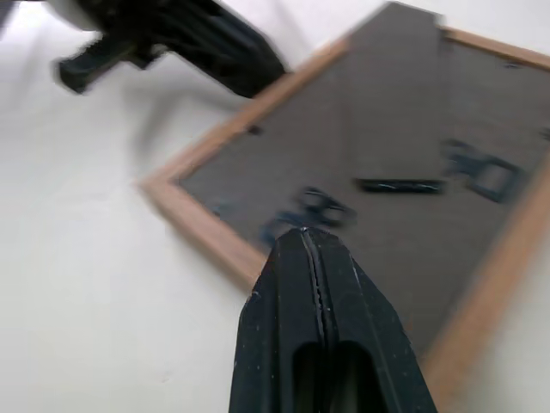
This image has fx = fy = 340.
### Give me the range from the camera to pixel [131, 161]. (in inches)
Around 7.1 inches.

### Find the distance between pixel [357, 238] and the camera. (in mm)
Somewhere near 119 millimeters.

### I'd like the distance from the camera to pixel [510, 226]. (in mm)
118 millimeters from the camera.

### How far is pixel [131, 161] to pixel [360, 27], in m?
Close to 0.150 meters.

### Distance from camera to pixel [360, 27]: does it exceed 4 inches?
yes

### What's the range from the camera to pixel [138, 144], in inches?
Pixel [138, 144] sits about 7.4 inches away.

